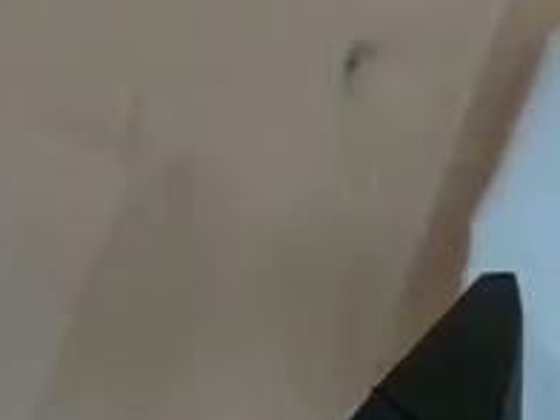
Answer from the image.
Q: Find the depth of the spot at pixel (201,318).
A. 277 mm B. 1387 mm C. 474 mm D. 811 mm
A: A.
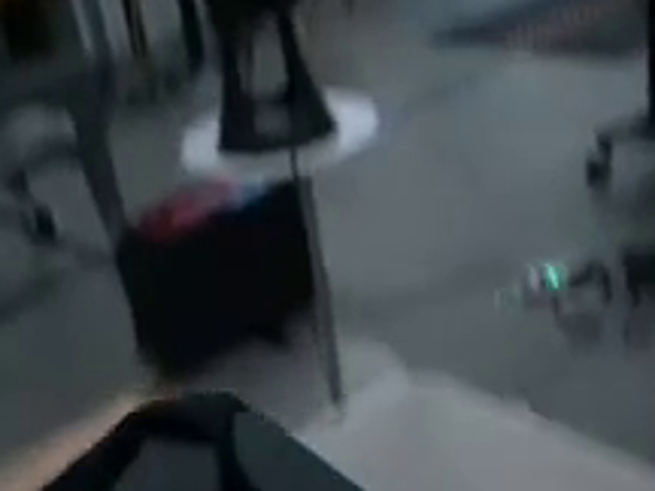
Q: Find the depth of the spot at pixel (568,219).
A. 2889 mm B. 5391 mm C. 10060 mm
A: A.
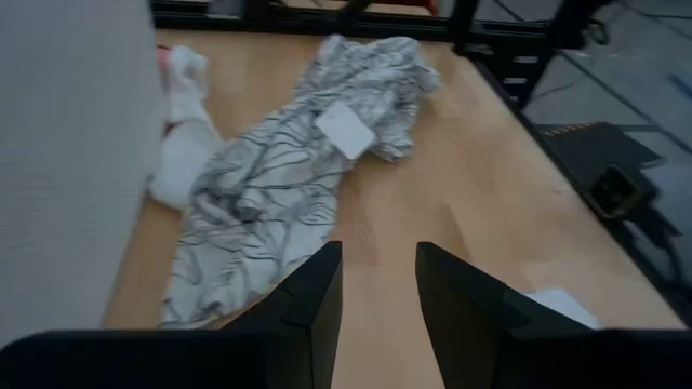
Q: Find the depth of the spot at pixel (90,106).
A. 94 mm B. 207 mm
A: B.
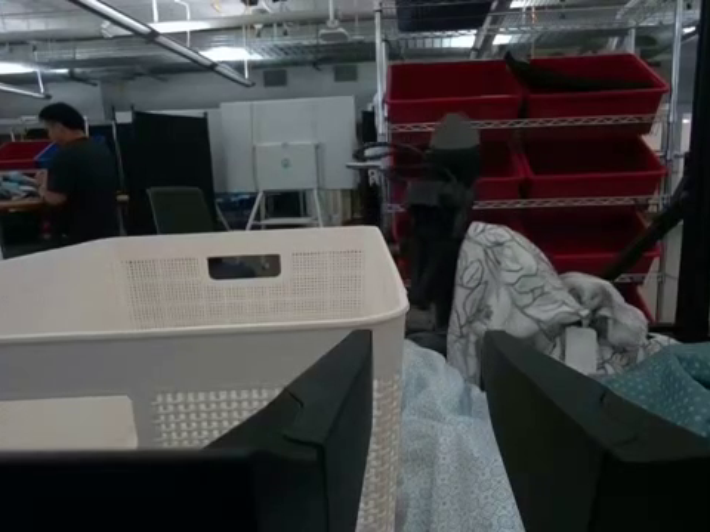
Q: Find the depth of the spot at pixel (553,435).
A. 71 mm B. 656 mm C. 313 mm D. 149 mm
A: A.
